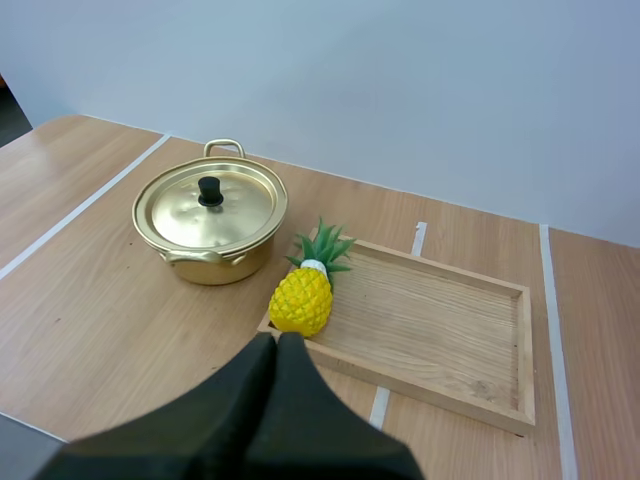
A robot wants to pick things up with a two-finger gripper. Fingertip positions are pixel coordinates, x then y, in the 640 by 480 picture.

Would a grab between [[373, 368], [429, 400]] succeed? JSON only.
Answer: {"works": false, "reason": "too_narrow"}

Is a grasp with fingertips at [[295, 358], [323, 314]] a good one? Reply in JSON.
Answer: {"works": false, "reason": "slips"}

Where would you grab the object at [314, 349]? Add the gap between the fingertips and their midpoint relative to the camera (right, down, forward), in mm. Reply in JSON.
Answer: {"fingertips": [[438, 380], [446, 417]], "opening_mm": 34, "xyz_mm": [109, 142, 355]}

